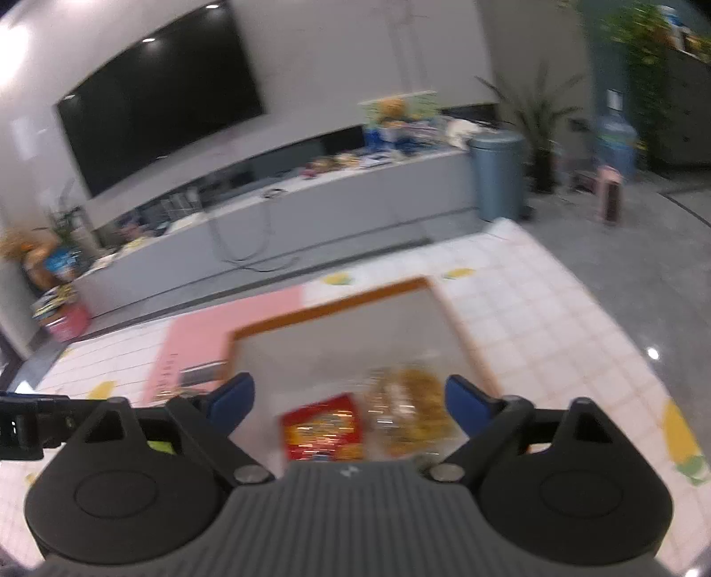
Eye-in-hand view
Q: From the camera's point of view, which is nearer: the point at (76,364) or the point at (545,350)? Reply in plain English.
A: I'd say the point at (545,350).
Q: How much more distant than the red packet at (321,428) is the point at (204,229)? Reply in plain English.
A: 45.8 inches.
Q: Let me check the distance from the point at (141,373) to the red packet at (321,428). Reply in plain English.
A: The distance is about 15.1 inches.
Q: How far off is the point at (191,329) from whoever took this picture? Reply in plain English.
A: The depth is 21.9 inches.
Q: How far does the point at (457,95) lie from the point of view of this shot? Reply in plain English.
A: Approximately 55.2 inches.
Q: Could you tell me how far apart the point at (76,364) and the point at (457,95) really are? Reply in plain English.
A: Approximately 74.2 inches.
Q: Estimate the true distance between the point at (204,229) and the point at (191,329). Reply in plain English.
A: Just about 42.5 inches.
